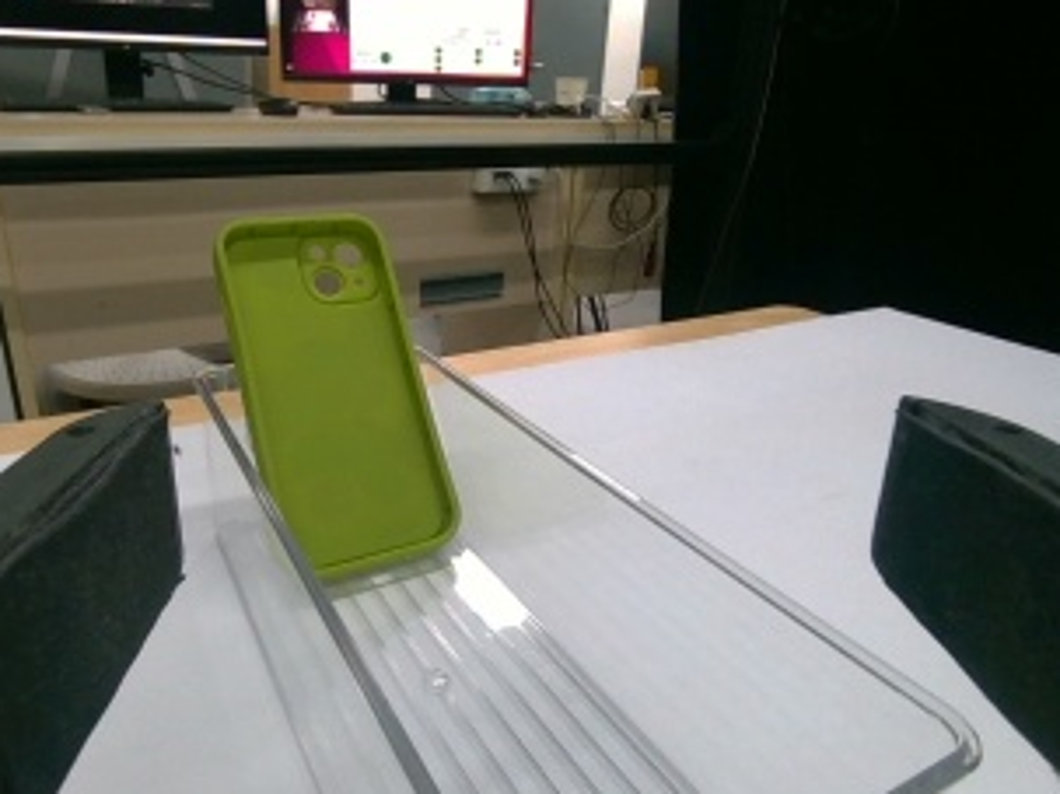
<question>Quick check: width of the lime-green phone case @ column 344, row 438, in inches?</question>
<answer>3.0</answer>
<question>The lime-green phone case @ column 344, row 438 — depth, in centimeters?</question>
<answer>31.4</answer>
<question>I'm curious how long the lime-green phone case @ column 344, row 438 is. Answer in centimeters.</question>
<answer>15.2</answer>
